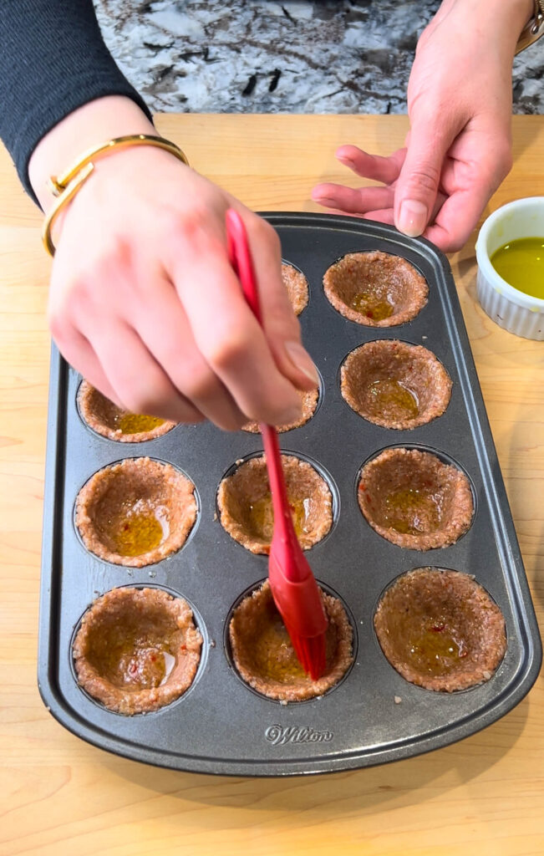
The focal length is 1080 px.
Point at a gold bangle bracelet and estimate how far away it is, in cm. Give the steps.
Position in the image: (86, 168)
Endpoints: (42, 227), (161, 137)
Size in pixels = √((161 − 42)² + (227 − 137)²) = 149 px
Physical size ≈ 6.0 cm
Depth = focal length × physical size ÷ size in pixels = 1080 × 6.0 ÷ 149 = 43.5 cm
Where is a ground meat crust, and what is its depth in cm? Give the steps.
Position in the image: (133, 628)
Endpoints: (84, 689), (187, 605)
Size in pixels = √((187 − 84)² + (689 − 605)²) = 133 px
Physical size ≈ 6.4 cm
Depth = focal length × physical size ÷ size in pixels = 1080 × 6.4 ÷ 133 = 52.0 cm
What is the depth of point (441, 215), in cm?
66.4
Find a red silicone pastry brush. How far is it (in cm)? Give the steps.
Position in the image: (285, 540)
Endpoints: (230, 208), (312, 677)
Size in pixels = √((312 − 230)² + (677 − 208)²) = 476 px
Physical size ≈ 20.6 cm
Depth = focal length × physical size ÷ size in pixels = 1080 × 20.6 ÷ 476 = 46.7 cm
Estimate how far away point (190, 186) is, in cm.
40.8
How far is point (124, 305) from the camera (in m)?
0.391
